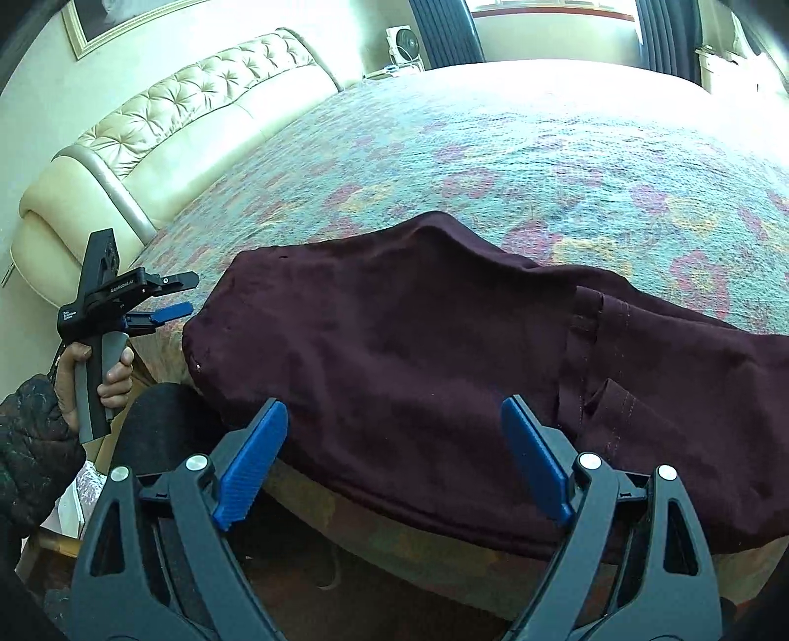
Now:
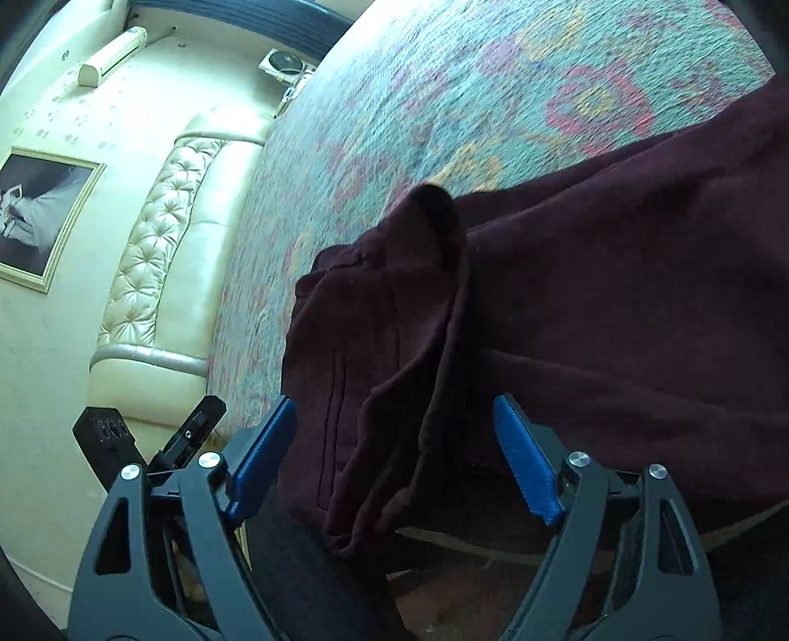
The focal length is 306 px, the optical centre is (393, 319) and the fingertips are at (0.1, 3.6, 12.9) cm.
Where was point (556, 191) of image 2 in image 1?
[674, 315]
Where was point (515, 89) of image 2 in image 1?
[655, 231]
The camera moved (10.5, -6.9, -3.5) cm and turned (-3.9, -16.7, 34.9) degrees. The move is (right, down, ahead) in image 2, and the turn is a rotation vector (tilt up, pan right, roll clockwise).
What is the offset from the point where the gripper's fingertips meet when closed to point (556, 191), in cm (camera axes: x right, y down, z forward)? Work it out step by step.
In image 1: (674, 315)
Lens distortion: too large to triangulate
Depth ≈ 11.7 cm
Right of the camera ≈ 7.5 cm
Down from the camera ≈ -5.9 cm
From the fingertips = (right, down, depth) - fingertips = (7.5, -5.9, 11.7) - (0.1, 3.6, 12.9) = (7.4, -9.5, -1.2) cm
Would the fingertips close on that exact spot? no
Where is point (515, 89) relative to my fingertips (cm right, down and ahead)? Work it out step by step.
In image 1: (655, 231)
Lens distortion: too large to triangulate
Depth ≈ 14.9 cm
Right of the camera ≈ 8.2 cm
Down from the camera ≈ -15.4 cm
From the fingertips = (right, down, depth) - fingertips = (8.2, -15.4, 14.9) - (0.1, 3.6, 12.9) = (8.1, -19.0, 2.0) cm
Would the fingertips close on that exact spot? no
